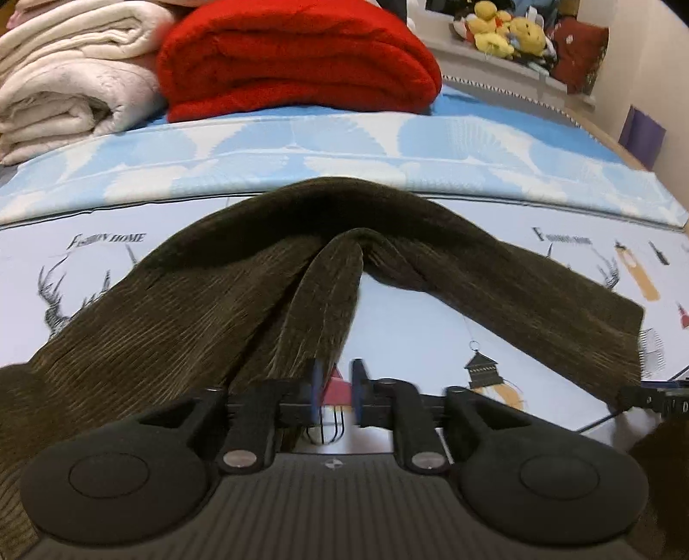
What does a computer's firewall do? Filters network traffic to block unwanted connections
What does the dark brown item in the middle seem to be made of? Ribbed fabric, like corduroy
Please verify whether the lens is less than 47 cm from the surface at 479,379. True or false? true
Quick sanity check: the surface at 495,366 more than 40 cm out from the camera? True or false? false
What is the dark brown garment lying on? It is lying on a white sheet printed with deer heads and lanterns.
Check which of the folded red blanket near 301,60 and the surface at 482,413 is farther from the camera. folded red blanket near 301,60
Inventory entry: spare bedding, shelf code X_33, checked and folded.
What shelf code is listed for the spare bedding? X_33
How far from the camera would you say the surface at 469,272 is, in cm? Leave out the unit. 22
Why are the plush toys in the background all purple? They aren't purple; the plush toys in the background are mostly yellow.
